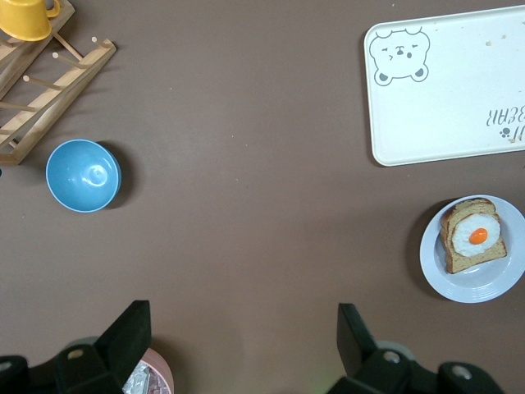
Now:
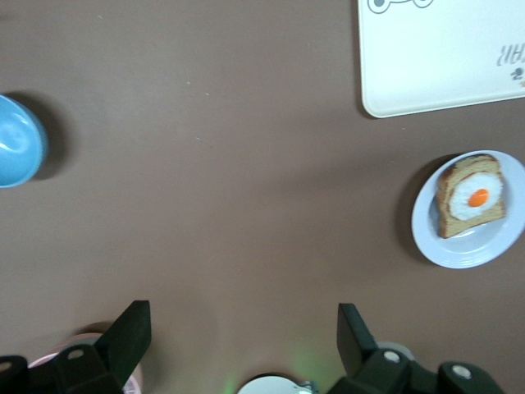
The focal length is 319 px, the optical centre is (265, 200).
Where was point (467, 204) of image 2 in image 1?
[469, 242]
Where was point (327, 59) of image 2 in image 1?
[343, 119]
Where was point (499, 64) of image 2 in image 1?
[488, 124]
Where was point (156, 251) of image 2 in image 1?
[195, 273]
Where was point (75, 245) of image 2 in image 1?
[129, 265]
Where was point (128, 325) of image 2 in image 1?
on the gripper
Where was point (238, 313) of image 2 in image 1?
[262, 335]
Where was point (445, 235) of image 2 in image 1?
[452, 271]
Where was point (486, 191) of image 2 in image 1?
[485, 230]
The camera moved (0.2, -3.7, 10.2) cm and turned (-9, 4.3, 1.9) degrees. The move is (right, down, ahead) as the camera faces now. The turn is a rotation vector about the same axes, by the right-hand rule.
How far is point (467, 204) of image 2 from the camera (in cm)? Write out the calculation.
Match in image 1: (469, 242)
Lens distortion: small
Corrected for the turn = (469, 242) rotated by (9, -4.3, -1.9) degrees = (436, 185)
Shift in x = 436 − 467 = -31 px
Pixels from centre = 436 − 265 = 171 px
Depth = (focal length × move right − pixels from centre × move ahead) ÷ shift = (319 × 0.2 − 171 × 10.2) ÷ (-31) = (63.8 − 1744.2) ÷ (-31) = -1680.4 ÷ (-31) = 54.2 cm
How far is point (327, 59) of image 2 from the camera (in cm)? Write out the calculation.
Match in image 1: (343, 119)
Lens distortion: small
Corrected for the turn = (343, 119) rotated by (9, -4.3, -1.9) degrees = (318, 62)
Shift in x = 318 − 327 = -9 px, too small to triangulate
Depth ≈ 49.4 cm
